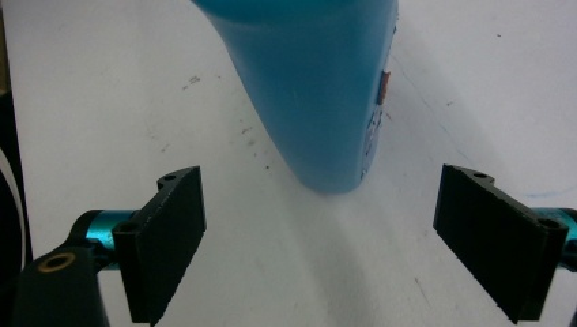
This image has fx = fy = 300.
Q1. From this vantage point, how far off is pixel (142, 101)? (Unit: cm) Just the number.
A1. 24.0

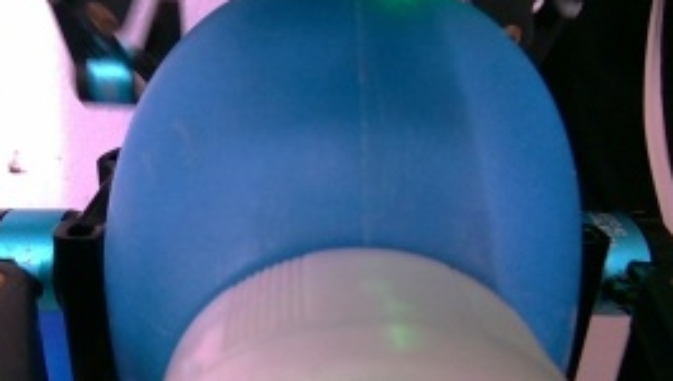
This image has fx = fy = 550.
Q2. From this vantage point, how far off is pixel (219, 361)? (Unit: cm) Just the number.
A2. 6.1

